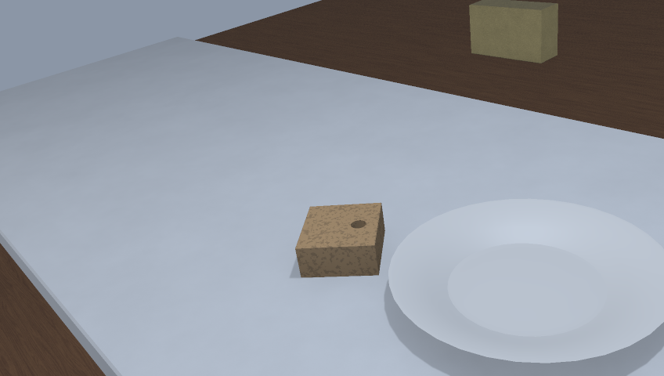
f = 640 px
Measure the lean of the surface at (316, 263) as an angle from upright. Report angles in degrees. 0
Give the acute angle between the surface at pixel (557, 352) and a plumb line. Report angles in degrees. 66
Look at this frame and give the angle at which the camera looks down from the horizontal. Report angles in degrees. 27
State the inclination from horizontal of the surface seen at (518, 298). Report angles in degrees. 0
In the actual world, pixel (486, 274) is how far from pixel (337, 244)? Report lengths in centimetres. 11
